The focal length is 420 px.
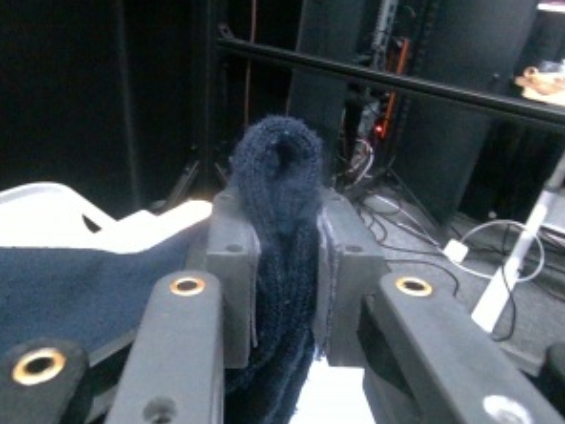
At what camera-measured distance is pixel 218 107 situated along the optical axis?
1396 millimetres

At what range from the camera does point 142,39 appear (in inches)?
45.78

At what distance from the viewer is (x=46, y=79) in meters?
0.993

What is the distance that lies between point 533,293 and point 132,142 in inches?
57.88

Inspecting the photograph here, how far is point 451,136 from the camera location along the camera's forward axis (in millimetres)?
1585

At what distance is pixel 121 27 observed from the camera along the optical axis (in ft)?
3.610

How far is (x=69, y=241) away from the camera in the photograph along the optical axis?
0.410 metres

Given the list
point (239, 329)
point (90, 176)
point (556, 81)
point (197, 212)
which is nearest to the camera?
point (239, 329)

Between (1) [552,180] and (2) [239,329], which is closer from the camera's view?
(2) [239,329]

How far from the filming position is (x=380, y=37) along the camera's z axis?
1.765m

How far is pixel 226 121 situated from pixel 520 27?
92.5cm

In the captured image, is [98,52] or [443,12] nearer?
[98,52]

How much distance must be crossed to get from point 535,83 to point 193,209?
2.830 ft

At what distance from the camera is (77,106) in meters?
1.087

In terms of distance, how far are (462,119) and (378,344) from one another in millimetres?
1607

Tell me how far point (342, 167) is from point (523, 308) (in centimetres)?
85.4

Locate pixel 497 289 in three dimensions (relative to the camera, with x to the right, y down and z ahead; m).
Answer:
(0.739, 0.268, 1.508)

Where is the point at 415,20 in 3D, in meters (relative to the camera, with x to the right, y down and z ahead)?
(0.533, -0.777, 1.724)

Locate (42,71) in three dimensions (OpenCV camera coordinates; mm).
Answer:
(-599, -352, 980)

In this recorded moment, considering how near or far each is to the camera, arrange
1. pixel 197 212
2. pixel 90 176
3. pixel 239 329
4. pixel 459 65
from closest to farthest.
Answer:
pixel 239 329 < pixel 197 212 < pixel 90 176 < pixel 459 65

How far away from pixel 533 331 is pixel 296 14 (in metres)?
1.214

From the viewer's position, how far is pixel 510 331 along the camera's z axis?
135.6cm

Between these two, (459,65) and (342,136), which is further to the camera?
(342,136)
